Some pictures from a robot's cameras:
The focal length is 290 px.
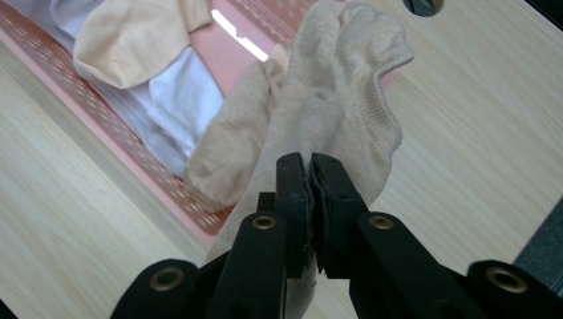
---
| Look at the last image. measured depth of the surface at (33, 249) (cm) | 26.1 |
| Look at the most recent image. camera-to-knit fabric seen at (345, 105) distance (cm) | 13.9 |
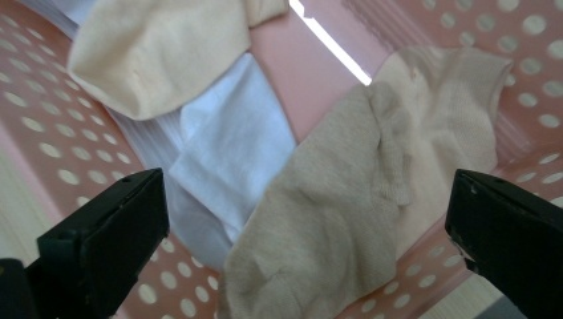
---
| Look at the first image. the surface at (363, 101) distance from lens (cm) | 13.8 |
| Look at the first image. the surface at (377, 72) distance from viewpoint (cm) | 13.9 |
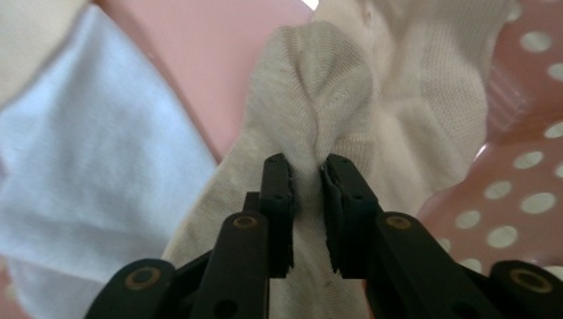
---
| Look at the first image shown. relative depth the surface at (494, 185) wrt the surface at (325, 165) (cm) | 20.1 |
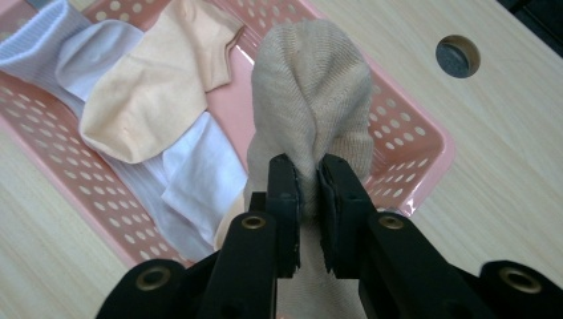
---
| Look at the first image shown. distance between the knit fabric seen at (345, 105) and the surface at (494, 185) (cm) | 25.4 |
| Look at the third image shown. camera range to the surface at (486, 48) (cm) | 9.9 |
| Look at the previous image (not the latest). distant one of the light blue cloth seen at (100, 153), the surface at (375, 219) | light blue cloth seen at (100, 153) |
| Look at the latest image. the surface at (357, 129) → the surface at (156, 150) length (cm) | 17.9 |
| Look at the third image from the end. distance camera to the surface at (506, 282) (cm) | 6.8 |
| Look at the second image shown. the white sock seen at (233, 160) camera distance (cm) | 16.5 |
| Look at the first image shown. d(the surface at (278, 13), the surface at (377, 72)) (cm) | 20.2 |
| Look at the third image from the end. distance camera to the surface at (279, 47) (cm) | 18.8 |
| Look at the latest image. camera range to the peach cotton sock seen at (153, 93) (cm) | 25.1 |
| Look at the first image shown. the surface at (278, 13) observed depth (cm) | 30.1 |
